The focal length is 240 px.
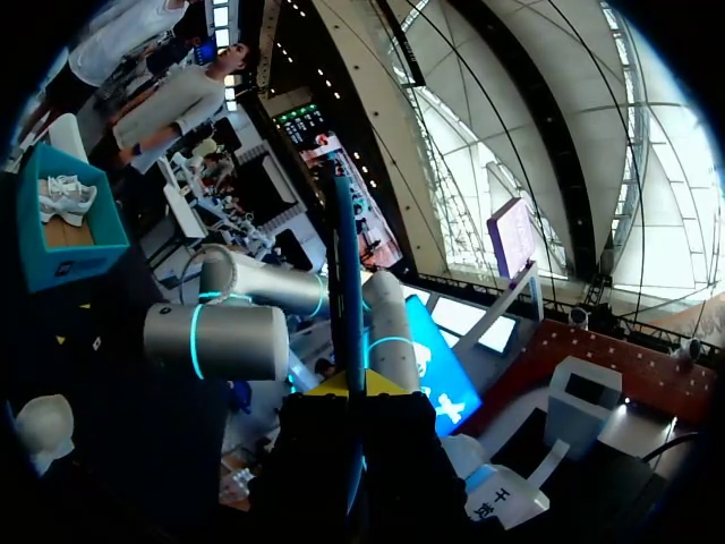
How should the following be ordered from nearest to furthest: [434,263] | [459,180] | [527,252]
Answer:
[527,252] < [459,180] < [434,263]

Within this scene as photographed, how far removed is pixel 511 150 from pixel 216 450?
589.2cm

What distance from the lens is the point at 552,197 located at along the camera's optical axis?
356.3 centimetres

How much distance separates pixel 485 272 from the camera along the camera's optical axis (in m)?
5.172

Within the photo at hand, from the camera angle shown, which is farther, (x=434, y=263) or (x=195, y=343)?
(x=434, y=263)

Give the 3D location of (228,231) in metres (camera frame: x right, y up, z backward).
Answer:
(-2.007, 0.697, -3.210)

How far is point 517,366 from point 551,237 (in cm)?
367.5

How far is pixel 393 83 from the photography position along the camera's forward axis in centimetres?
500.3

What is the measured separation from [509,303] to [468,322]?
3.679 feet

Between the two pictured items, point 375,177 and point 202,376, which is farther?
point 375,177

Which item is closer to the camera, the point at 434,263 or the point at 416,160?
the point at 416,160

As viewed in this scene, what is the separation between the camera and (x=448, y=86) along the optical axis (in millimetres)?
4052

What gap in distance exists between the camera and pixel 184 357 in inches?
8.12

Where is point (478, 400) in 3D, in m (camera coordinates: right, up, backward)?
(0.867, -0.901, -1.437)

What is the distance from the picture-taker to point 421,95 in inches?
191.37

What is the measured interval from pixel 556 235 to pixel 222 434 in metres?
5.912

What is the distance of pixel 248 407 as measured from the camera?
2001 mm

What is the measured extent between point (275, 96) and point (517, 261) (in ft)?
26.531

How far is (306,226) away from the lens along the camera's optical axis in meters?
7.275

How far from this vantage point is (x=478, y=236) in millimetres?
5471

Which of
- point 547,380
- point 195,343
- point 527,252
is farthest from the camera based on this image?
point 527,252

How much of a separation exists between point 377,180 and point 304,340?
4.852 meters

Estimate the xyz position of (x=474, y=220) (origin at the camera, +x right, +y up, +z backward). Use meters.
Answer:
(2.990, 1.503, -5.682)
